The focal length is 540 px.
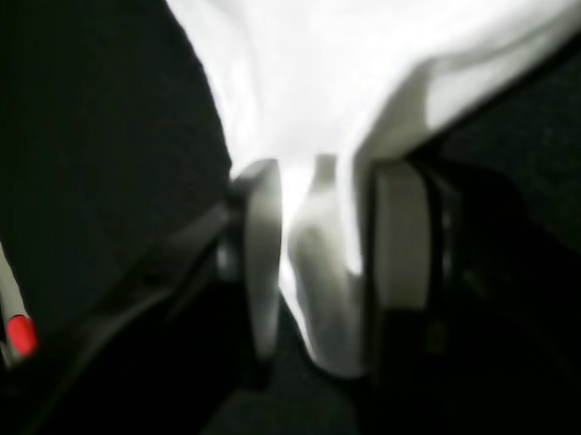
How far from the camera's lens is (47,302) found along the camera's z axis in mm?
417

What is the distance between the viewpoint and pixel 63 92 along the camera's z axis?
0.298 metres

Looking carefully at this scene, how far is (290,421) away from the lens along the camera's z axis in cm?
17.7

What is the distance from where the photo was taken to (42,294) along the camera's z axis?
0.423m

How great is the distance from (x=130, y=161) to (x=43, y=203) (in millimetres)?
165

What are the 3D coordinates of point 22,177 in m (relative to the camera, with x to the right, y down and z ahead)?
(-0.193, -0.029, 0.408)

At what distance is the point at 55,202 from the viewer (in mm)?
345

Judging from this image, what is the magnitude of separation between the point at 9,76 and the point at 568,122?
389mm

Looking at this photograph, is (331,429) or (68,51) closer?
(331,429)

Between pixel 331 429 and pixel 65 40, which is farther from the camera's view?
pixel 65 40

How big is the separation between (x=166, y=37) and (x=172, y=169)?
47 mm

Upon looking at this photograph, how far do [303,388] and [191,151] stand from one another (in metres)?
0.092

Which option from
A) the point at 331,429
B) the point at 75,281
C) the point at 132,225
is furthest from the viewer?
the point at 75,281

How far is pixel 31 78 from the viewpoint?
34.2 centimetres

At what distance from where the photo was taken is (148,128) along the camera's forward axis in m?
0.220

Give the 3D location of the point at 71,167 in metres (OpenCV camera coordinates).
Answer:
(-0.121, -0.027, 0.310)

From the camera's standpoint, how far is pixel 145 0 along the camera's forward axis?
20.6 cm

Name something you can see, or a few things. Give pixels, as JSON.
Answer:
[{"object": "t-shirt", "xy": [328, 25]}]
